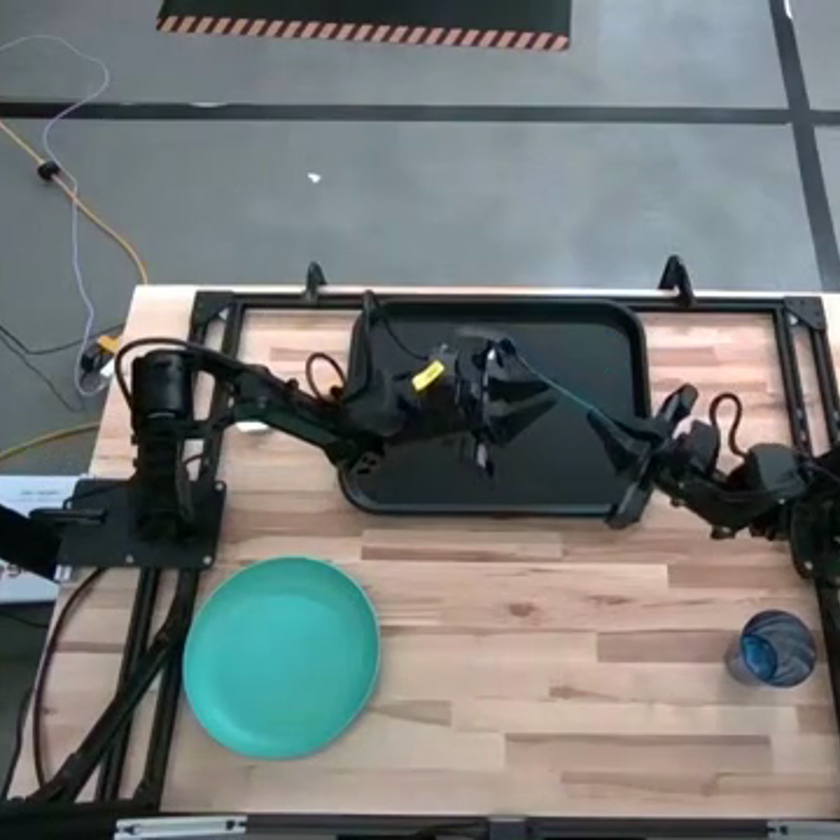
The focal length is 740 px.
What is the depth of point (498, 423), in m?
0.835
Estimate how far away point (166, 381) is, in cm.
70.2
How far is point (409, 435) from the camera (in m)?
0.867
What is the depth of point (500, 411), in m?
0.820
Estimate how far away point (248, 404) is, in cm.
72.9
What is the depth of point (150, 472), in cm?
82.9
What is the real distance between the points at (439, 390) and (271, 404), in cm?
17.4
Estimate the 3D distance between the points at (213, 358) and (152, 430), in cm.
9.3
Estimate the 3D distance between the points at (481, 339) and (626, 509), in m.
0.266
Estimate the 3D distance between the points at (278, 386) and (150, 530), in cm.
31.4
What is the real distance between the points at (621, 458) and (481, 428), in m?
0.160
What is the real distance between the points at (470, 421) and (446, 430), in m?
0.042
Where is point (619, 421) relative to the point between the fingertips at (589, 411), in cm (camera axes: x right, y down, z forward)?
3.3, 1.0, -0.4
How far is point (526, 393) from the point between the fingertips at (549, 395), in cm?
3.5
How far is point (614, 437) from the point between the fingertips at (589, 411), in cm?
4.0
